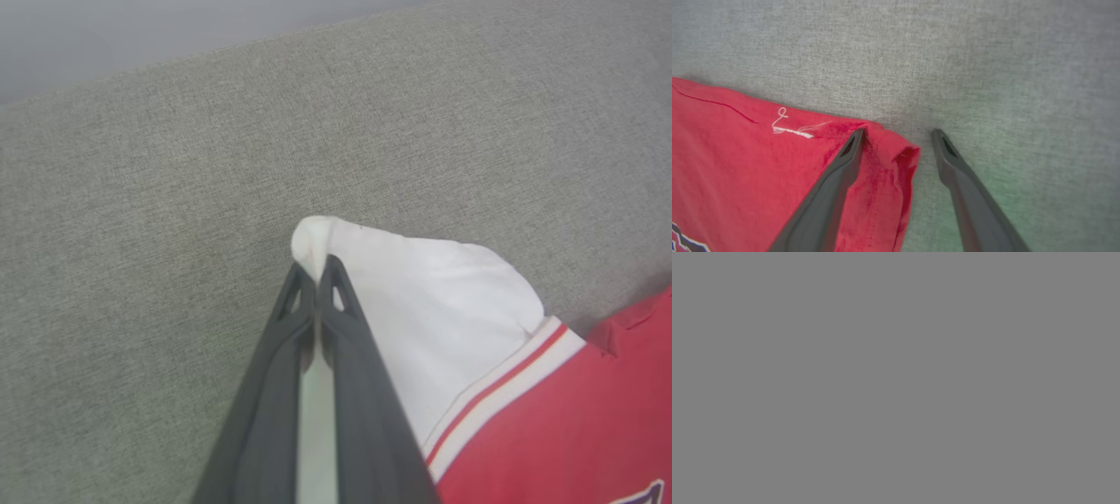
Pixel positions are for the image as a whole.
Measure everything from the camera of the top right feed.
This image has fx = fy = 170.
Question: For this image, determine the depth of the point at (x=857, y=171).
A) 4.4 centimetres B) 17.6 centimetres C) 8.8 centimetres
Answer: C

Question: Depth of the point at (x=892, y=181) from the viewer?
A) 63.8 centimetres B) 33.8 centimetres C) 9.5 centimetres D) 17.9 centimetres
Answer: C

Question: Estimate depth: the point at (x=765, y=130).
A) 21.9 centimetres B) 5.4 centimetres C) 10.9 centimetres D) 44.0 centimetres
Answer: C

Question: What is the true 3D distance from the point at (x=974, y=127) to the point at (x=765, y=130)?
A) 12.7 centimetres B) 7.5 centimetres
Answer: A

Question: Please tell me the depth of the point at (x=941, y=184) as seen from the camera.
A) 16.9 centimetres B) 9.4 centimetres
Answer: B

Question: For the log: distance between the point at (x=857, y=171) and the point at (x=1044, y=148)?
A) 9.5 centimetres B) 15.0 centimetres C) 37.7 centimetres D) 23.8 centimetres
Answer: A

